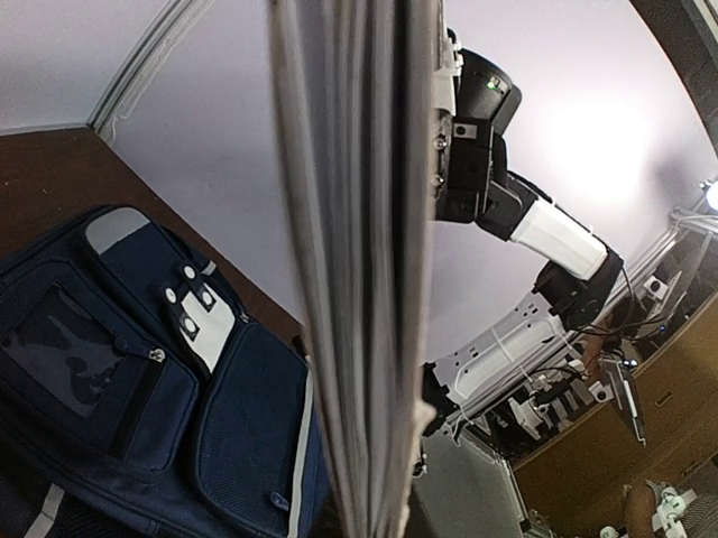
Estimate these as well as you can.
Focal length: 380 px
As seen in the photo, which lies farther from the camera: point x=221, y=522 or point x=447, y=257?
point x=447, y=257

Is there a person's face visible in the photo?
No, no person's face is visible in the photo.

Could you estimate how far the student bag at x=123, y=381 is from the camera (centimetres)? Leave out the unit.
23

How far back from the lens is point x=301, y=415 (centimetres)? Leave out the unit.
37

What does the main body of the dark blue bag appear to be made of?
It appears to be made of woven fabric.

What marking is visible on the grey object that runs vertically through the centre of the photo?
It has lengthwise stripes or ridges in lighter and darker shades of grey.

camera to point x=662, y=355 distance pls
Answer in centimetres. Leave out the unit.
235

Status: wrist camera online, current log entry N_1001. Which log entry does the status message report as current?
Log entry N_1001.

